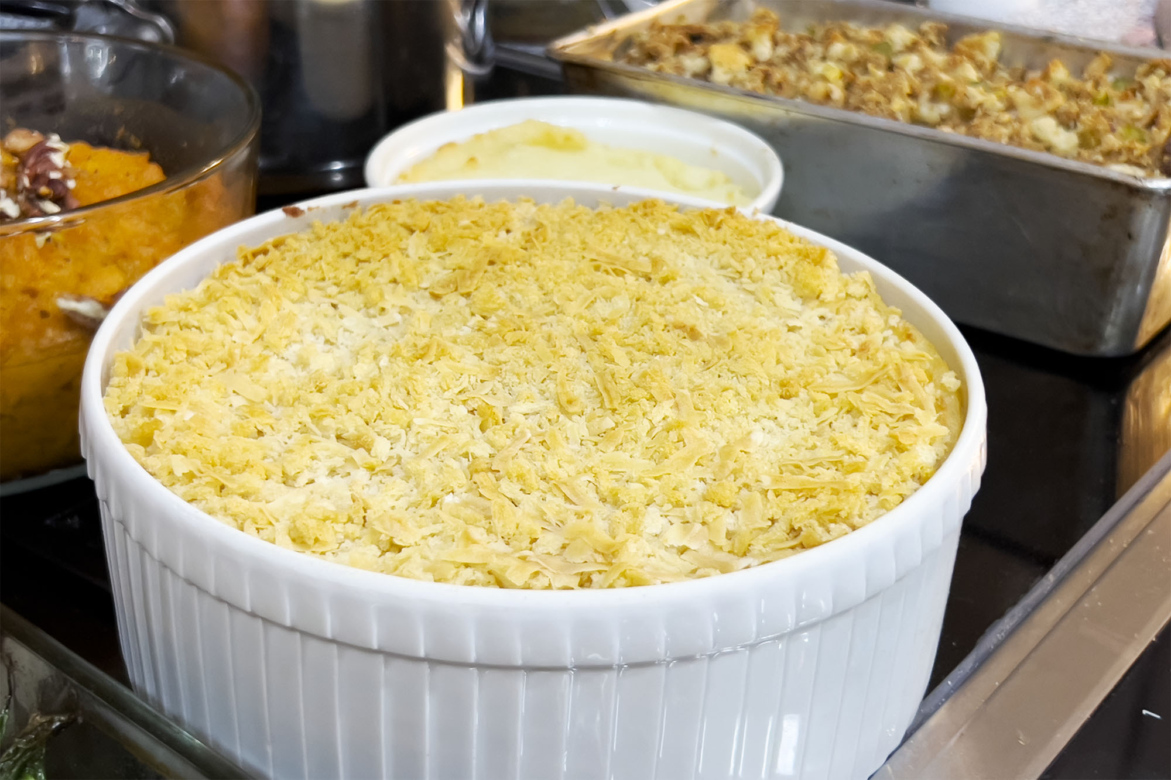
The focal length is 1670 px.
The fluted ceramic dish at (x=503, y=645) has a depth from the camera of 36.3 cm.
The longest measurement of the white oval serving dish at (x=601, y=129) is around 16.3 cm.
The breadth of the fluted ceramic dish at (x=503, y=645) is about 18.7 cm.
